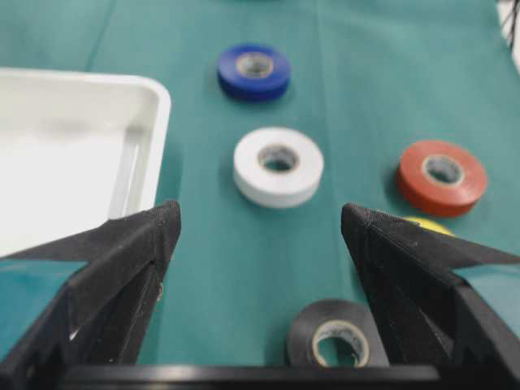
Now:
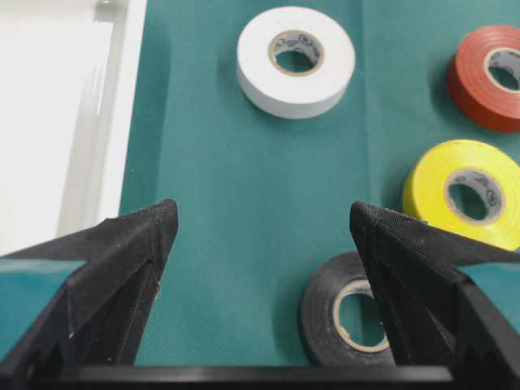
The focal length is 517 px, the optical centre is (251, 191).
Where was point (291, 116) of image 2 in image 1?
[275, 205]
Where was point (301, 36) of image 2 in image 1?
[281, 148]
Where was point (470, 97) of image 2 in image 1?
[413, 190]
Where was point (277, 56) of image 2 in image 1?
[264, 161]
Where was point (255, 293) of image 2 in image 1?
[249, 336]
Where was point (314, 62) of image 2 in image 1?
[292, 166]
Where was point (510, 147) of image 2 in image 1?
[450, 226]
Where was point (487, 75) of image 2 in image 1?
[425, 174]
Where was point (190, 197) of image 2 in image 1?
[197, 264]
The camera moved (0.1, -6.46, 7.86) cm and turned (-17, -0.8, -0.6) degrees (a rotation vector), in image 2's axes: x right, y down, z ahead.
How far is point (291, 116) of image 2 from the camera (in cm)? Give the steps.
Same point in image 1: (275, 205)
Lens distortion: small
Corrected for the turn = (275, 205) rotated by (17, 0.8, 0.6) degrees = (284, 48)
Parallax in y = 48 − 116 = -68 px
Pixels from centre = 48 − 191 = -143 px
Depth = (focal length × move down − pixels from centre × move ahead) ÷ parallax = (517 × (-6.46) − (-143) × 7.86) ÷ (-68) = (-3339.82 − (-1123.98)) ÷ (-68) = -2215.84 ÷ (-68) = 32.6 cm
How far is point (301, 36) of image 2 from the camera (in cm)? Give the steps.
Same point in image 1: (281, 148)
Lens distortion: small
Corrected for the turn = (281, 148) rotated by (17, 0.8, 0.6) degrees = (292, -15)
Parallax in y = -15 − 36 = -51 px
Pixels from centre = -15 − 191 = -206 px
Depth = (focal length × move down − pixels from centre × move ahead) ÷ parallax = (517 × (-6.46) − (-206) × 7.86) ÷ (-51) = (-3339.82 − (-1619.16)) ÷ (-51) = -1720.66 ÷ (-51) = 33.7 cm
